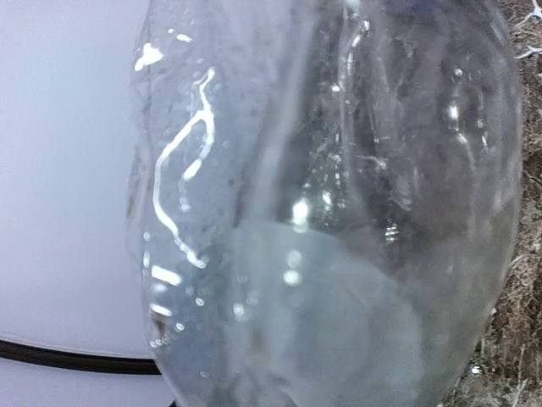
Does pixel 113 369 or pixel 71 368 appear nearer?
pixel 71 368

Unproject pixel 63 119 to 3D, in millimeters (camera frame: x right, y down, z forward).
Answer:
(-397, -167, 463)

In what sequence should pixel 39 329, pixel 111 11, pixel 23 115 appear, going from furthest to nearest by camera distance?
pixel 111 11 > pixel 39 329 > pixel 23 115

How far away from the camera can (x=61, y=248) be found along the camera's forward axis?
0.478 metres

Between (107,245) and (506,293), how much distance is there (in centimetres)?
65.1

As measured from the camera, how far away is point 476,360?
21.9 centimetres

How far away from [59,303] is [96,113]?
1.310 feet

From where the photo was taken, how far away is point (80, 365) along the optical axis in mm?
472

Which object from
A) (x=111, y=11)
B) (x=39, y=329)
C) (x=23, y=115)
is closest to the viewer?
(x=23, y=115)

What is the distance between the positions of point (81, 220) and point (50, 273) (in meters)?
0.132

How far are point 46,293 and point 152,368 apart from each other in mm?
292

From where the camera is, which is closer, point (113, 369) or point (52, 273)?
point (52, 273)

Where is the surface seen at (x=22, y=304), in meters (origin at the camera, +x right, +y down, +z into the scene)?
(-0.495, 0.205, 0.427)

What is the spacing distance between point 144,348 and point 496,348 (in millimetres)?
665

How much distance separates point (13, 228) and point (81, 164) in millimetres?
193

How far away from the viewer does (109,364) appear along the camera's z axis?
512 mm

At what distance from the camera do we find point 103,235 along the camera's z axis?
528 mm

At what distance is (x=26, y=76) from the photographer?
0.405 m

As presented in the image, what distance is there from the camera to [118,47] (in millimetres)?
507

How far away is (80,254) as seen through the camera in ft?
1.641

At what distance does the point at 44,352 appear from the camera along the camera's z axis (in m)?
0.438

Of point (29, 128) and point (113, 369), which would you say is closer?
point (29, 128)

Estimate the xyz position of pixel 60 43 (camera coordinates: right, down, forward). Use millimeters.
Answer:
(-421, -333, 434)
